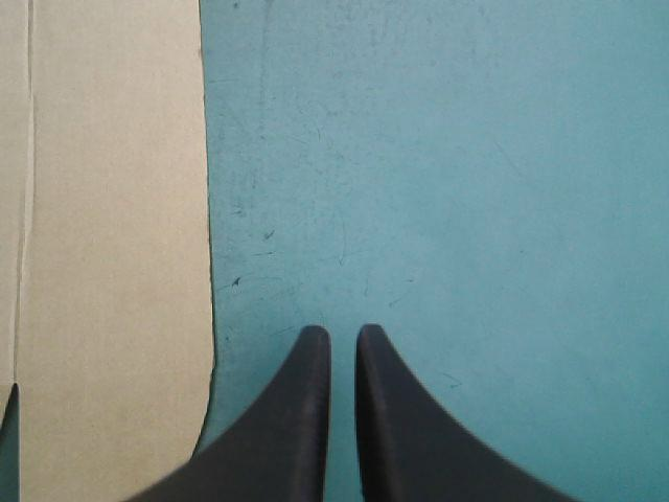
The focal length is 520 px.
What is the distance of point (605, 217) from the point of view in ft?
1.08

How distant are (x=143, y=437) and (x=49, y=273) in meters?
0.10

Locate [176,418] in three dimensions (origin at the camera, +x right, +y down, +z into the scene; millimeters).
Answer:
(-84, 103, 278)

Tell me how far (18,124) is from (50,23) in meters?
0.07

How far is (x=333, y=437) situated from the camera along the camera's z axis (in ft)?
0.94

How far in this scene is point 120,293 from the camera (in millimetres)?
290

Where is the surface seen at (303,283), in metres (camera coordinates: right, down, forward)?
(-0.017, 0.034, 0.303)

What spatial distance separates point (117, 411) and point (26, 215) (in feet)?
0.40

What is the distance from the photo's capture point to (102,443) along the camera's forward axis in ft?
0.89

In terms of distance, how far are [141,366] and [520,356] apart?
21.5 centimetres

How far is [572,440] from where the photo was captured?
29.6 centimetres

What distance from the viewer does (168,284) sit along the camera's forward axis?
294 millimetres

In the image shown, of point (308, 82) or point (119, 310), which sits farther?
point (308, 82)

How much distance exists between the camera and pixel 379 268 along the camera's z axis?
0.31 meters

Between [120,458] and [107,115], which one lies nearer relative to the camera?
[120,458]

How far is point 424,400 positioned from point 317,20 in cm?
30.6

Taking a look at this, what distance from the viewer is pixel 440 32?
1.149 ft

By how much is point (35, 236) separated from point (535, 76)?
32.5 centimetres

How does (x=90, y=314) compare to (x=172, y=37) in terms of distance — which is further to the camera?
(x=172, y=37)

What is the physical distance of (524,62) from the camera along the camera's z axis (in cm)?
35.0

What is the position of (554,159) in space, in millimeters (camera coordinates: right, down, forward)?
(143, -43, 336)
